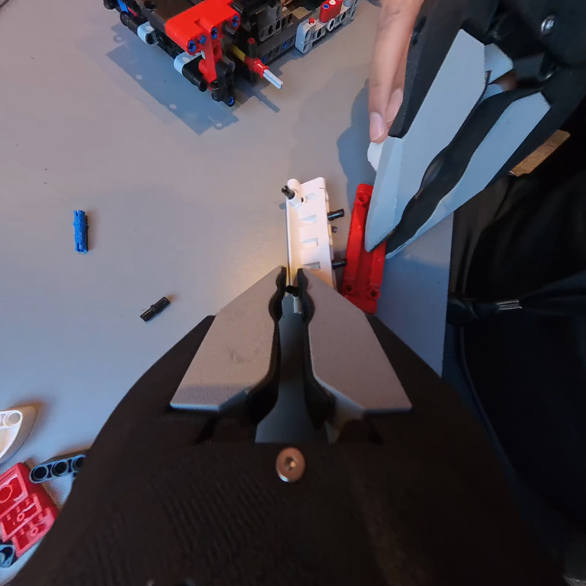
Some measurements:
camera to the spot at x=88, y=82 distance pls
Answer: That's 16.7 cm.
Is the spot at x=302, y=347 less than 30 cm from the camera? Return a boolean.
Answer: true
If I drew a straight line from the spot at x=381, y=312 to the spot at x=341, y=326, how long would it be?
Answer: Around 7.9 cm.
